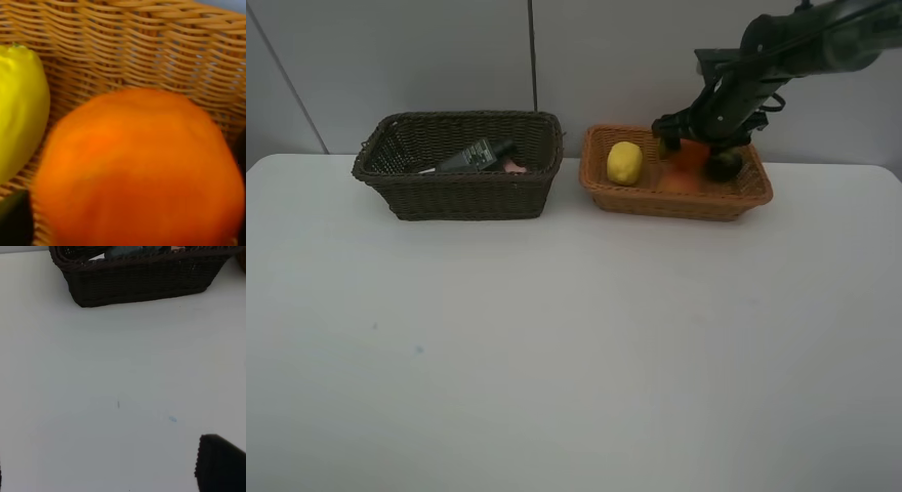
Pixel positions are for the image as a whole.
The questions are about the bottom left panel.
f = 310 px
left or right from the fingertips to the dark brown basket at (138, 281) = right
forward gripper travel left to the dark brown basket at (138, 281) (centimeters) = 36.8
